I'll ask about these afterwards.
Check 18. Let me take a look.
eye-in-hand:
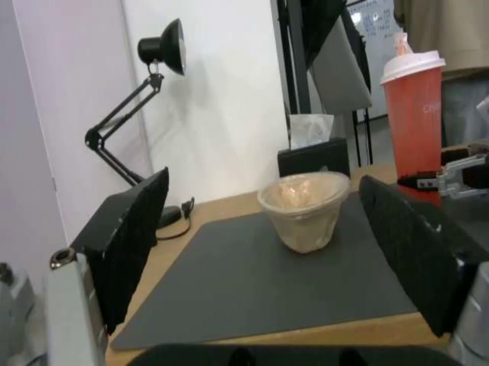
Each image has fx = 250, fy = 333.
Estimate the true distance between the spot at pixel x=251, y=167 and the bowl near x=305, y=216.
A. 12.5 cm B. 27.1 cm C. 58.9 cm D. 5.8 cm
C.
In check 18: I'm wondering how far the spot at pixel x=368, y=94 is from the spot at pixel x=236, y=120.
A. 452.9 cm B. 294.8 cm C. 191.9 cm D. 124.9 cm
D.
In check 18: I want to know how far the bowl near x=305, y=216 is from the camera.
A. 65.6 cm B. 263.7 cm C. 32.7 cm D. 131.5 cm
C.
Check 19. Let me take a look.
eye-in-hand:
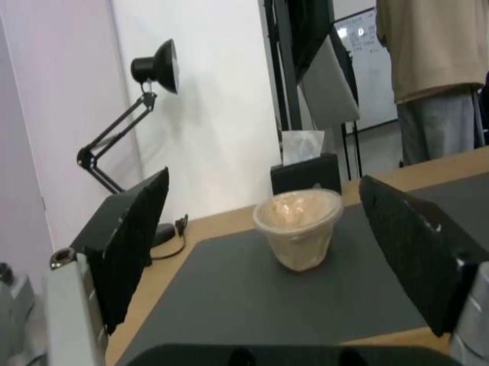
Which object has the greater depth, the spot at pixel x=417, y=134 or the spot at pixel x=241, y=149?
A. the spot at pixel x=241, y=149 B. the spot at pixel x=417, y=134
B.
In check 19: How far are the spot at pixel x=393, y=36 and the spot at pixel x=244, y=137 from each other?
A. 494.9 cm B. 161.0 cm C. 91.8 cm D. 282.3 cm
C.
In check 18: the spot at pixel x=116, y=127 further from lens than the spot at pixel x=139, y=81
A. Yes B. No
B.
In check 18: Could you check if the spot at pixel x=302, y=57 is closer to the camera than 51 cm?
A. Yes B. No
B.
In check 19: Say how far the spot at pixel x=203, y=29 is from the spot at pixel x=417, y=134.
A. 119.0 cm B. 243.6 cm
A.
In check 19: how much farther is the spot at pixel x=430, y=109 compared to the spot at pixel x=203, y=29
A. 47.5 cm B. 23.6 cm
B.
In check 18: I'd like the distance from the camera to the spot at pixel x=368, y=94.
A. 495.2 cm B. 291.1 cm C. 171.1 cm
C.
